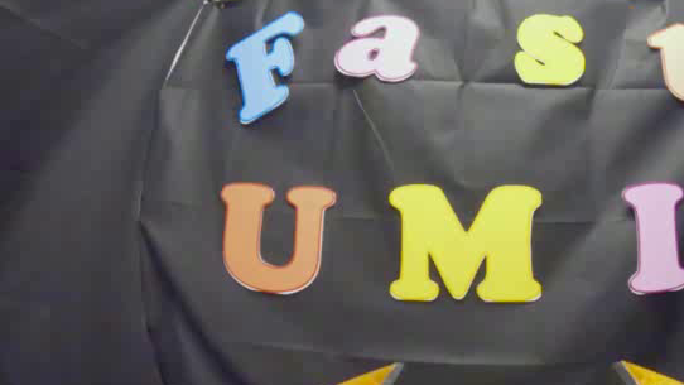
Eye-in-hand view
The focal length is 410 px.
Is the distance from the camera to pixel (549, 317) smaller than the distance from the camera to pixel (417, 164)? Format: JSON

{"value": true}

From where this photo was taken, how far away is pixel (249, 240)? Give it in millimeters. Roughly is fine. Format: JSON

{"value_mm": 1043}

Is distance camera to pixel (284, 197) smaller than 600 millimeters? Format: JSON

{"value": false}

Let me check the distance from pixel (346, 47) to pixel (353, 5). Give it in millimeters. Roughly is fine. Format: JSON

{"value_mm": 198}

